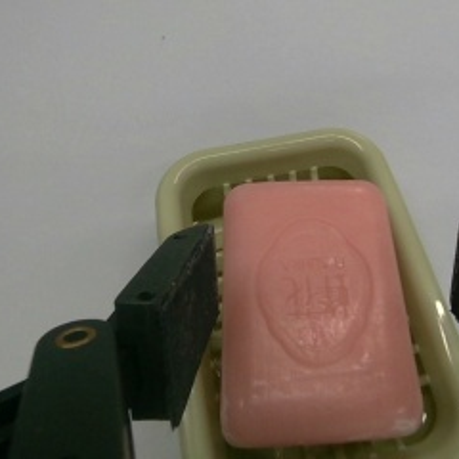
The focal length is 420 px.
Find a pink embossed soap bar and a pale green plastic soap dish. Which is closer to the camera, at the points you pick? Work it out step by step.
Pink embossed soap bar: pixel (322, 383), depth ≈ 10.0 cm
Pale green plastic soap dish: pixel (329, 153), depth ≈ 16.0 cm
Comparison: 10.0 < 16.0
Closer: pink embossed soap bar
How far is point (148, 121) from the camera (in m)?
0.200
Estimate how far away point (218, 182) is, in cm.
15.8
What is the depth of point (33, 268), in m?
0.166
